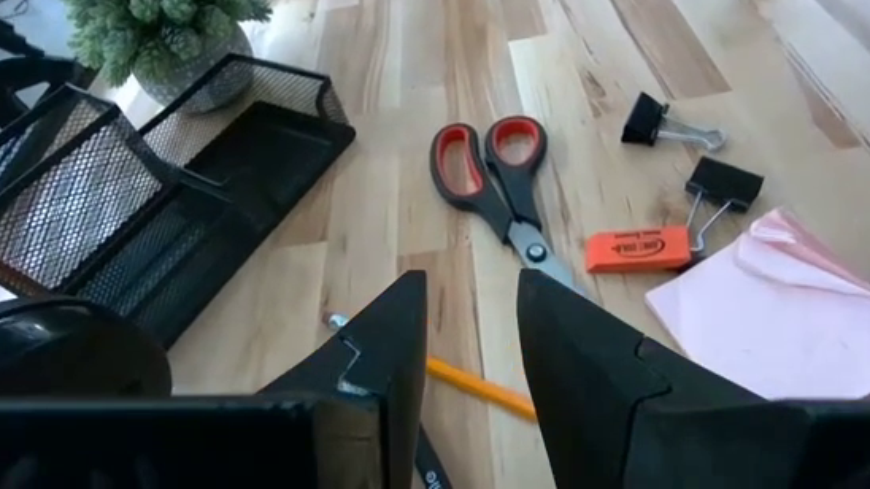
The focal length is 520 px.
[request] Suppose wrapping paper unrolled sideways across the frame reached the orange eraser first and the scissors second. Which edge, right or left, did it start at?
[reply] right
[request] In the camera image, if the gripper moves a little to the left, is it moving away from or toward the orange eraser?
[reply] away from
